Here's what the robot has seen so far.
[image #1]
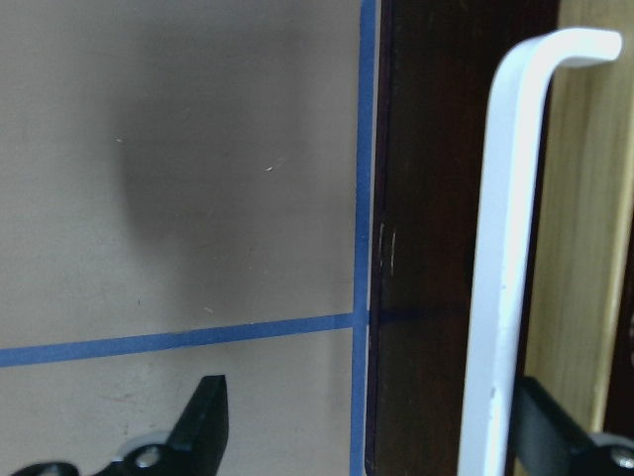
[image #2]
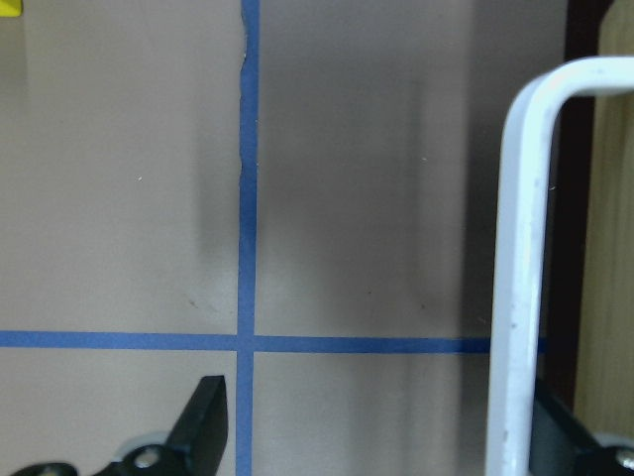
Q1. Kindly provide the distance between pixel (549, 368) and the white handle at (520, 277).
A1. 20.1 cm.

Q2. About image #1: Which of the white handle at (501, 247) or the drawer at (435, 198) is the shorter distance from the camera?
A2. The white handle.

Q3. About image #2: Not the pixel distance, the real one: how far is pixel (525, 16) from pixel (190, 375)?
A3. 28.6 cm.

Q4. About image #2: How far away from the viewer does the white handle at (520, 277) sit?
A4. 12.9 cm.

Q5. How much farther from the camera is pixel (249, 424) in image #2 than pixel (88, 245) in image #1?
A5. 4.0 cm.

